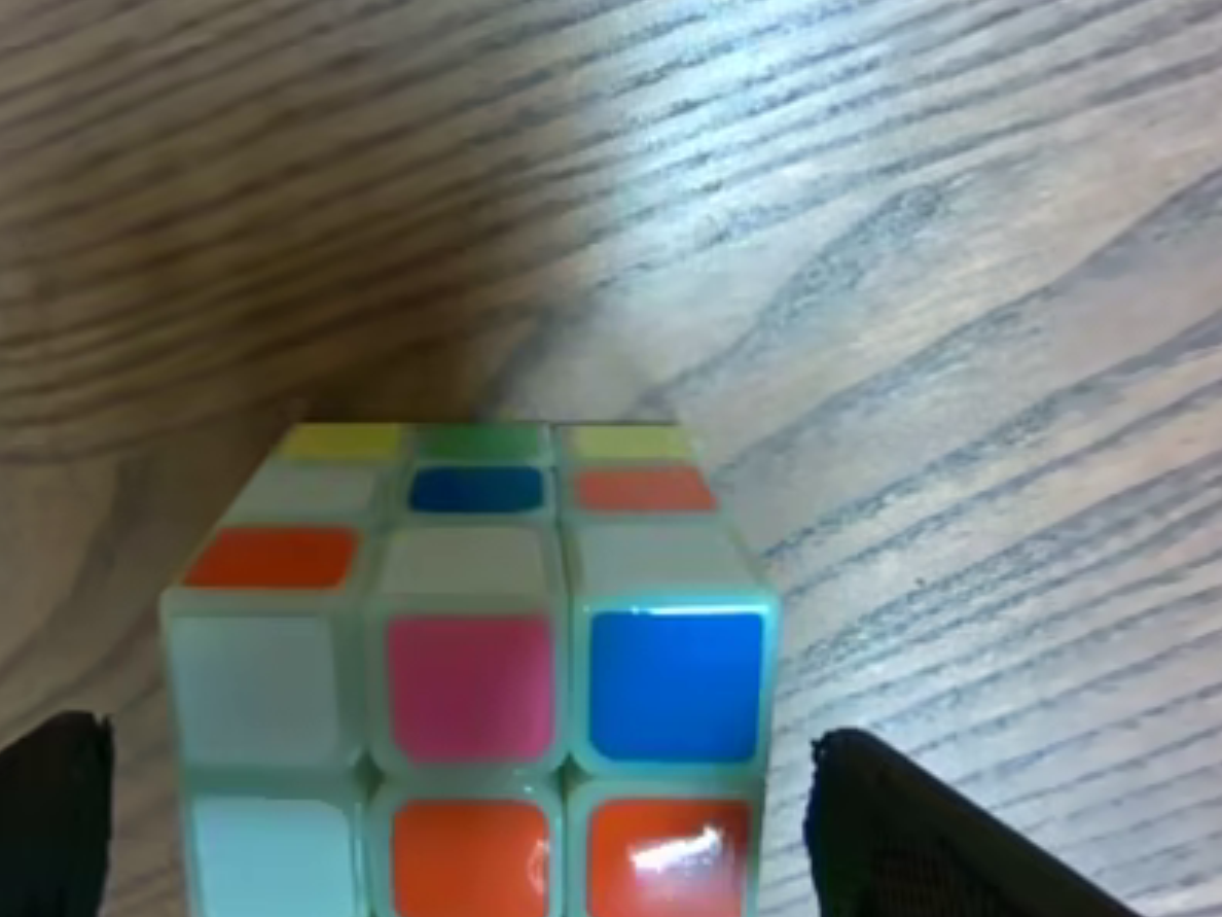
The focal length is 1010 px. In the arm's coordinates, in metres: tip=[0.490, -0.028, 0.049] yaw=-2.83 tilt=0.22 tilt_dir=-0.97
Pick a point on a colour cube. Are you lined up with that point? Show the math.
Colour cube: pixel (473, 603)
Where the gripper would land: (456, 762)
Offset right in the picture ≈ 0.001 m
Offset up in the picture ≈ 0.016 m
Picture right, in the arm's axes = (cos(yaw), sin(yaw)) = (cos(-2.83), sin(-2.83)) = (-0.952, -0.307)
Picture up, in the arm's axes = (-sin(yaw), cos(yaw)) = (0.307, -0.952)
Move = offset right * picture right + offset up * picture up = 0.001 * (-0.952, -0.307) + 0.016 * (0.307, -0.952) = (0.004, -0.016) m
New position = tip + move = (0.490, -0.028) + (0.004, -0.016) = (0.494, -0.044) m
Distance to move = sqrt(0.004^2 + (-0.016)^2) = 0.016 m
Lined up (within 0.02 m)? 0.016 < 0.02, so yes
